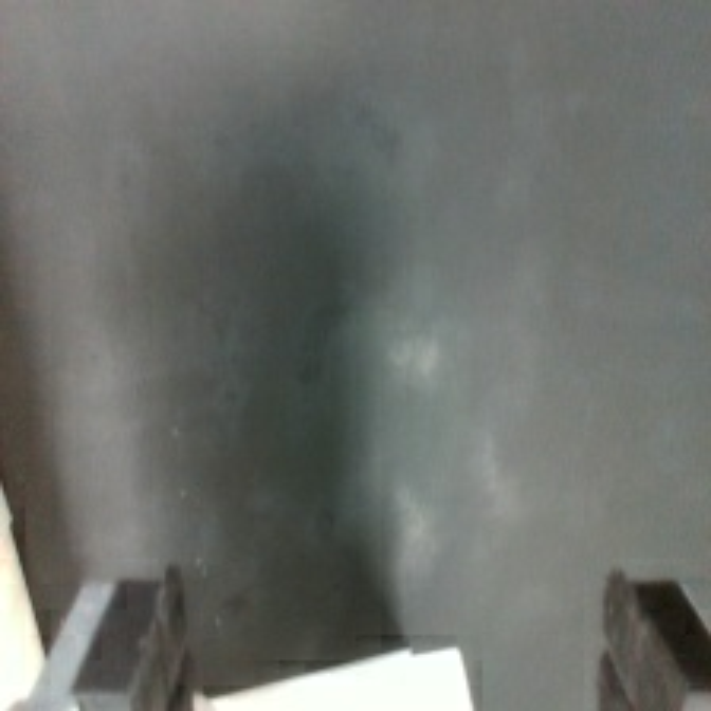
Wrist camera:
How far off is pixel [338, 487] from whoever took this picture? 15.9 cm
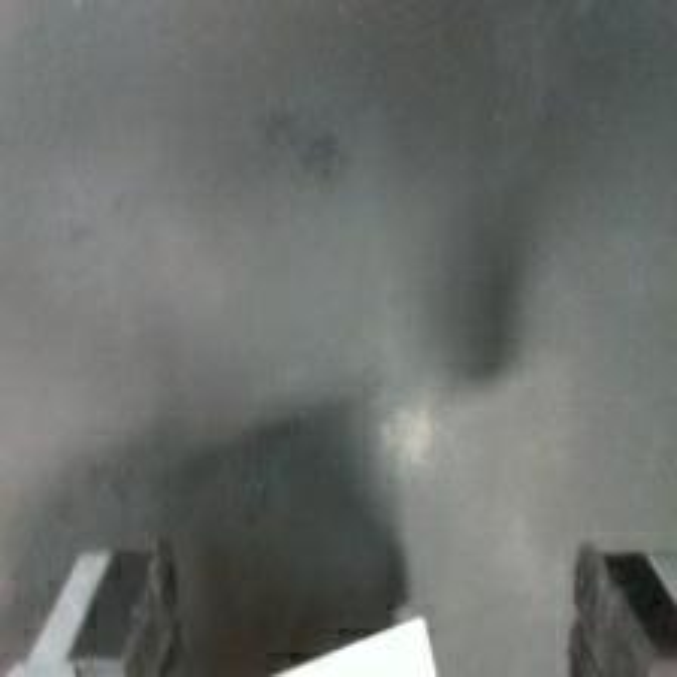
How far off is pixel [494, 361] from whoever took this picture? 10.1 cm
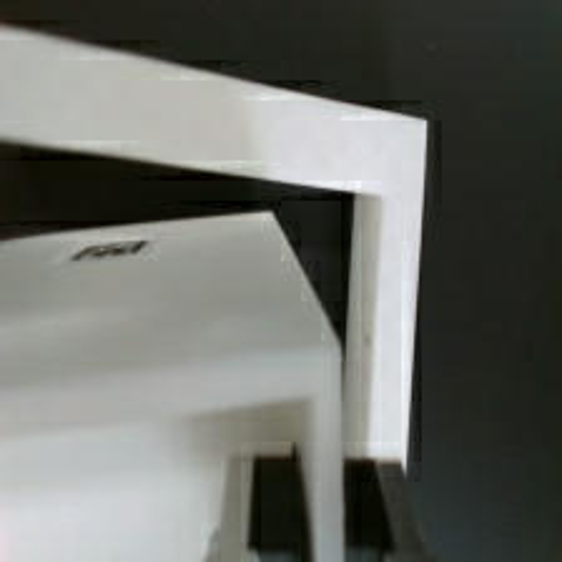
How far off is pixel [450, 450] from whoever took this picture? 23.1 cm
